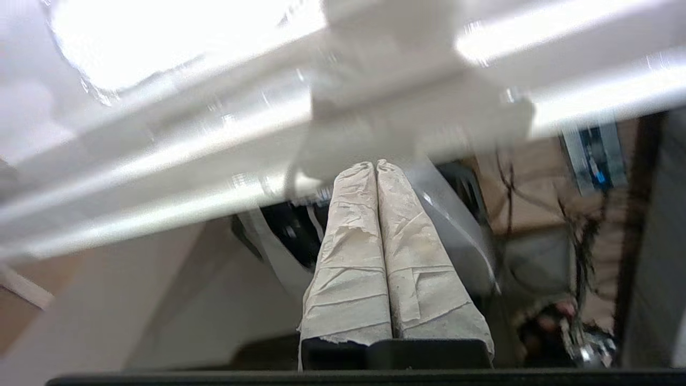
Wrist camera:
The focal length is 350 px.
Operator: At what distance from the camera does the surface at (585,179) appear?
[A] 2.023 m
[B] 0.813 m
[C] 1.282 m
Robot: [B] 0.813 m
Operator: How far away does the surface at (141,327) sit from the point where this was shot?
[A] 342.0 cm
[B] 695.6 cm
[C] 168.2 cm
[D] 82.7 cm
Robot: [D] 82.7 cm
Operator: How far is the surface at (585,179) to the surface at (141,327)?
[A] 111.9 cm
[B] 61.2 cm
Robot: [A] 111.9 cm
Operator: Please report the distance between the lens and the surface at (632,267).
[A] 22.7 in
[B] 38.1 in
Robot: [B] 38.1 in
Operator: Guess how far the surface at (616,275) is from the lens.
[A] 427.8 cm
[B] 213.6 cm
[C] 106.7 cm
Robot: [C] 106.7 cm
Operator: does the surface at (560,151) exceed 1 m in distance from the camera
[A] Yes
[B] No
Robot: [B] No
